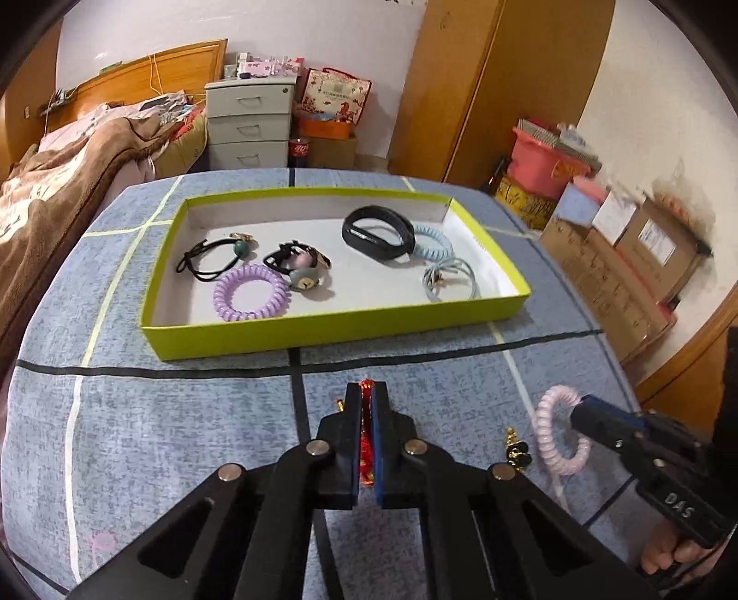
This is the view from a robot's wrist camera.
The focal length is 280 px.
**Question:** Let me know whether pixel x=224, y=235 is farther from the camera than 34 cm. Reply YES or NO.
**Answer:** NO

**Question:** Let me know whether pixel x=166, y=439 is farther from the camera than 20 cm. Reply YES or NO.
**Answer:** NO

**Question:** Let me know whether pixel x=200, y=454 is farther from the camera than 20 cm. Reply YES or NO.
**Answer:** NO

